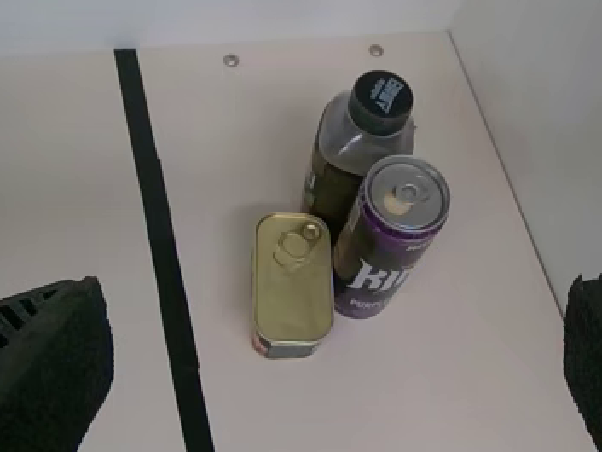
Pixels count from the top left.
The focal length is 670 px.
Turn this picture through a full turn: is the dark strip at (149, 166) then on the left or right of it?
left
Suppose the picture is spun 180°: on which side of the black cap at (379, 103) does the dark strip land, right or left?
right
